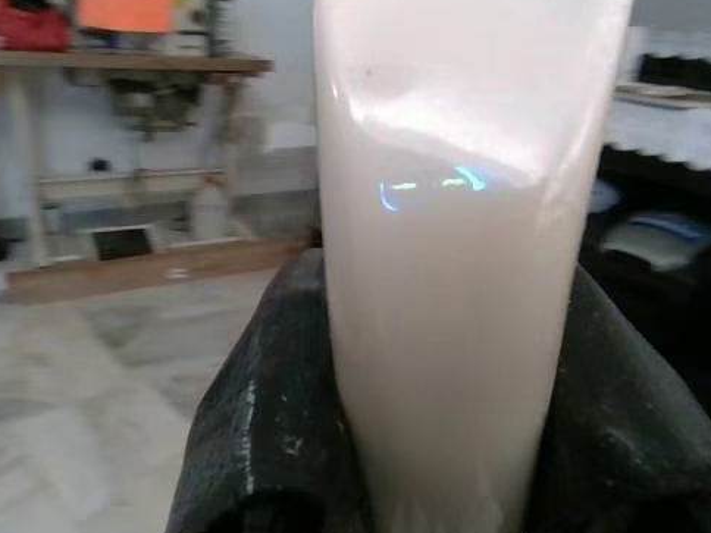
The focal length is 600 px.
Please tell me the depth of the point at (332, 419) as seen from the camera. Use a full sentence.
The scene depth at the point at (332, 419) is 5.9 cm.
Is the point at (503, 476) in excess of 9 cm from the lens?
No
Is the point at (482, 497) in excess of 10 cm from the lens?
No
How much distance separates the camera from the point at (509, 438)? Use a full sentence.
From where the picture was taken, the point at (509, 438) is about 5.8 cm away.
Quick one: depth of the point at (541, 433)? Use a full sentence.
The estimated depth of the point at (541, 433) from the camera is 6.1 cm.
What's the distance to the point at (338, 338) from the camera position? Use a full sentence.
The point at (338, 338) sits 5.8 cm from the camera.
